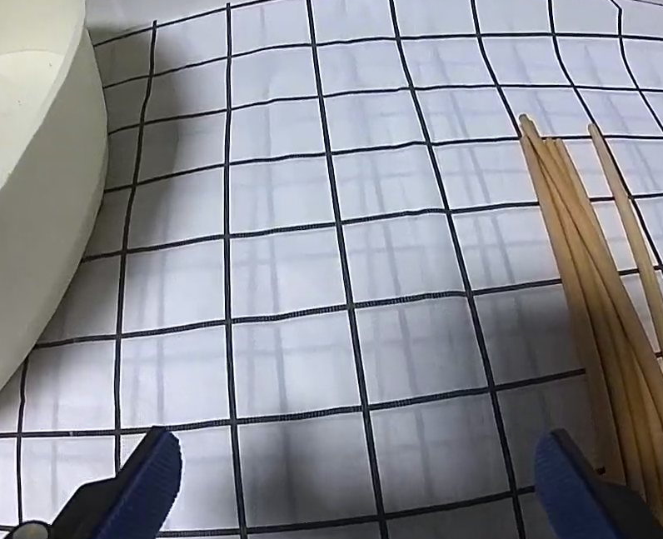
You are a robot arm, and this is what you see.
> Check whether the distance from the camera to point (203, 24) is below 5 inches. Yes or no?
no
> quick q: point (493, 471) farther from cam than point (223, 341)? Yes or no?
no
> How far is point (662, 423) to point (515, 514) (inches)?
About 2.7 inches, straight-line.
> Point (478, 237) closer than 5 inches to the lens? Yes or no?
no
